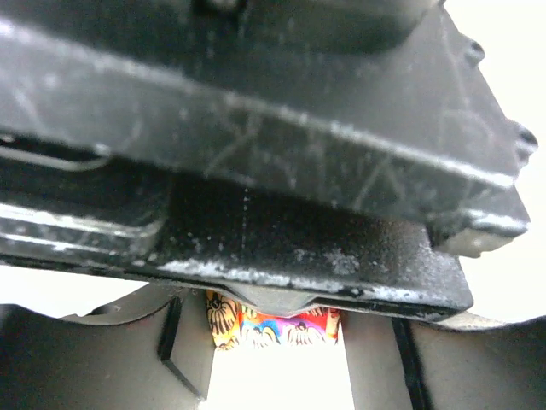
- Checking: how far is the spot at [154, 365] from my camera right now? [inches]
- 2.5 inches.
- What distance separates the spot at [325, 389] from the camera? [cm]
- 18.0 centimetres.
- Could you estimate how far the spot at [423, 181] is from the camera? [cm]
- 3.3 centimetres.
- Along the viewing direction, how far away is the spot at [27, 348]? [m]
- 0.036 metres.
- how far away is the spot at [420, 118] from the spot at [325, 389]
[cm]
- 18.3 centimetres.
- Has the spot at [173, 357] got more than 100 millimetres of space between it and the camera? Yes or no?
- No.
